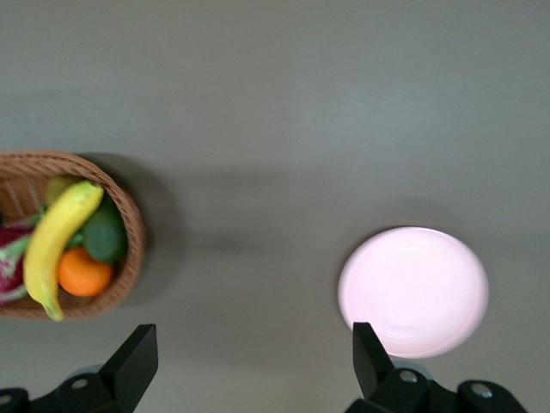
Query: In a sideways sweep starting at the far right edge of the camera view, does the gripper line up with the banana after or before its current spot?
Result: After.
Query: Suppose the image were accidentally flipped left-to-right. On which side of centre would the green avocado then be, left or right?
Result: Right.
Query: If the gripper and the banana were listed in the camera's left-to-right order, would the banana come first?
Result: Yes.
